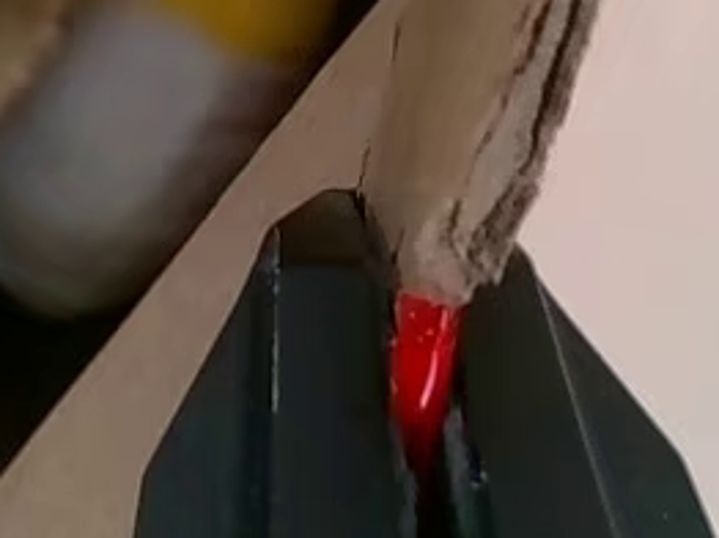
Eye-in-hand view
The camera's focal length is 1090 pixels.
* **camera depth of pixel <594, 448>:** 6.5 centimetres
* **point-to-point distance pixel <594, 448>–pixel <89, 435>:** 6.1 centimetres
* **depth of pixel <237, 314>:** 7.0 centimetres
* **measured depth of pixel <495, 124>:** 6.4 centimetres
* **nearer to lens (pixel <72, 20> / pixel <292, 385>):** pixel <292, 385>
